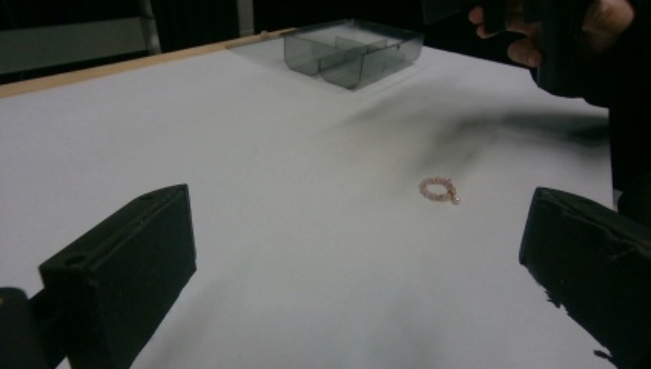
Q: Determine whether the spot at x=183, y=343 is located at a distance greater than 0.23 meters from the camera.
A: No.
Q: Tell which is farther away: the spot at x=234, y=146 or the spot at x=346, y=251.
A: The spot at x=234, y=146.
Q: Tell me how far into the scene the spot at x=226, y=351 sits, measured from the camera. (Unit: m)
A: 0.148 meters.
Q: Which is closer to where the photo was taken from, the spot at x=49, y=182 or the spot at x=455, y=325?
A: The spot at x=455, y=325.
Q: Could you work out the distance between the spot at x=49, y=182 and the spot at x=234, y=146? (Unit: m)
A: 0.131 meters.
